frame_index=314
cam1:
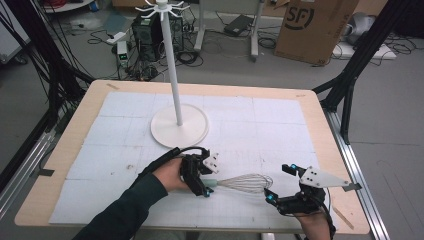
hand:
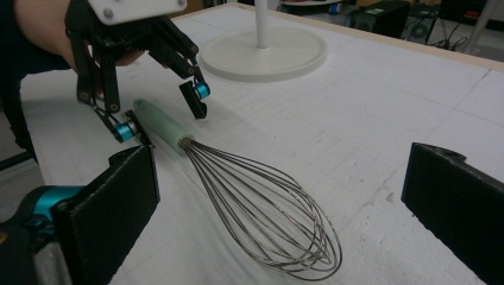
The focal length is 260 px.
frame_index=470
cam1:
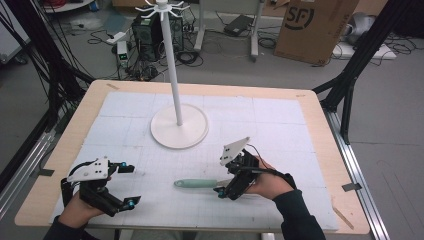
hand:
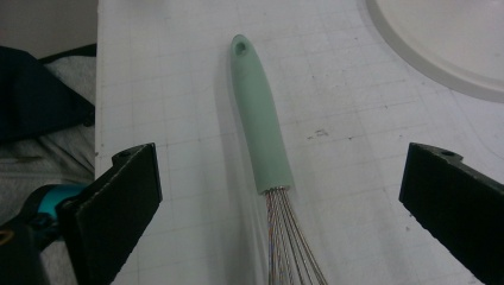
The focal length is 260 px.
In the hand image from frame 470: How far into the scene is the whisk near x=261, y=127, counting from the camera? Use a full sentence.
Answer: The photo places the whisk near x=261, y=127 at a depth of 16.4 cm.
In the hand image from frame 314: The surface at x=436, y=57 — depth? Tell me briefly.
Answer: The depth of the surface at x=436, y=57 is 38.1 cm.
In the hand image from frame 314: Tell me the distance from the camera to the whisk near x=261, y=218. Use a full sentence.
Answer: The whisk near x=261, y=218 lies at roughly 19.7 cm from the camera.
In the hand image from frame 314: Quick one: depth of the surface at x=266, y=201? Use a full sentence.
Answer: The surface at x=266, y=201 lies at roughly 20.9 cm from the camera.
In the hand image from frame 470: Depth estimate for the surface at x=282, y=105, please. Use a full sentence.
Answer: As far as I can tell, the surface at x=282, y=105 is 19.6 cm from the camera.
